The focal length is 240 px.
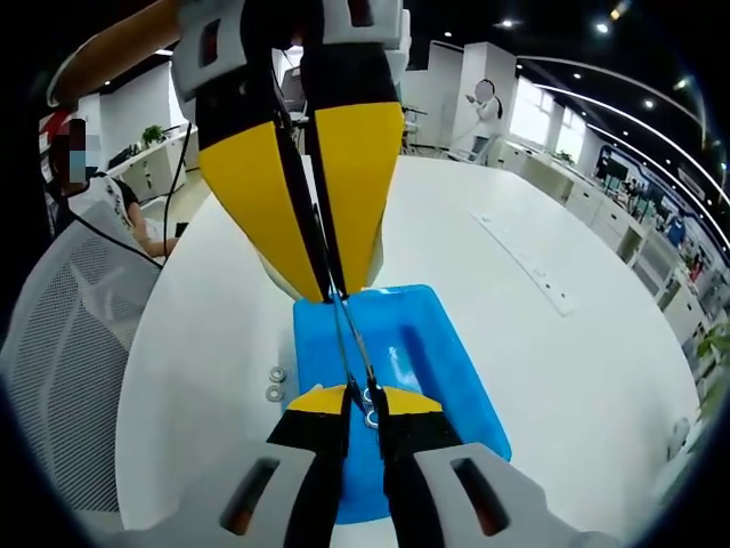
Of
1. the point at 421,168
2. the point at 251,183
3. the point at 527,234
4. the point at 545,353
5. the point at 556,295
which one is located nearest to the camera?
the point at 251,183

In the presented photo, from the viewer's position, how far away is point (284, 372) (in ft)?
0.632

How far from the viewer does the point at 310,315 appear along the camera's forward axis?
19.4 cm

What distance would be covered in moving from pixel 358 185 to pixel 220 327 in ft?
0.777

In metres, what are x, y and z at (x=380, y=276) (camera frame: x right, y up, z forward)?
(0.017, 0.003, 0.298)

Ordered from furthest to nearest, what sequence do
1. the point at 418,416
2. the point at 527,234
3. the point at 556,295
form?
the point at 527,234
the point at 556,295
the point at 418,416

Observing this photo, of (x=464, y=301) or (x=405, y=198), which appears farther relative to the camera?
(x=405, y=198)

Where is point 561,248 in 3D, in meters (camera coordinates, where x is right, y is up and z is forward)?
(0.446, 0.071, 0.418)

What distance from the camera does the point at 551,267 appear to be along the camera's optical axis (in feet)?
1.160

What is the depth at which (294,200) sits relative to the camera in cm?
5.4

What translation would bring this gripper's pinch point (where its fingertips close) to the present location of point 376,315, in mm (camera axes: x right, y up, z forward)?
(5, 28, 94)

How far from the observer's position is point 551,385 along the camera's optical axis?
0.189 metres

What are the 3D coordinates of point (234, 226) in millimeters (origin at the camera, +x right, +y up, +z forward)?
(-228, 91, 365)

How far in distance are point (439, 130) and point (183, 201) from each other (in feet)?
14.058

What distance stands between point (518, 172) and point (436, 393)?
3.185 metres

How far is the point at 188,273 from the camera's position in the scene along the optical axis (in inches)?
10.71

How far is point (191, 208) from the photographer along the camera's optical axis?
1993 millimetres

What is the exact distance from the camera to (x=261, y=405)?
0.167 meters

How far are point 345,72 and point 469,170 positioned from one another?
885 mm

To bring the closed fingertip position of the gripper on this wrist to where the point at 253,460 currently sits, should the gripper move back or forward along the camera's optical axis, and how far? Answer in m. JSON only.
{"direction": "back", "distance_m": 0.078}

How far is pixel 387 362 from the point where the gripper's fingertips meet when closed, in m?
0.086

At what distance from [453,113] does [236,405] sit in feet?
16.151

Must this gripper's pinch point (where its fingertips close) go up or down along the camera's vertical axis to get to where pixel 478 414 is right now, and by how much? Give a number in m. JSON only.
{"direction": "down", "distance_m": 0.033}

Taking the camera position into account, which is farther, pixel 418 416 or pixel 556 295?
pixel 556 295

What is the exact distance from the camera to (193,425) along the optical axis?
0.138 m

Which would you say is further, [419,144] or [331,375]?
[419,144]

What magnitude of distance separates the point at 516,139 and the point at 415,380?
16.715 ft
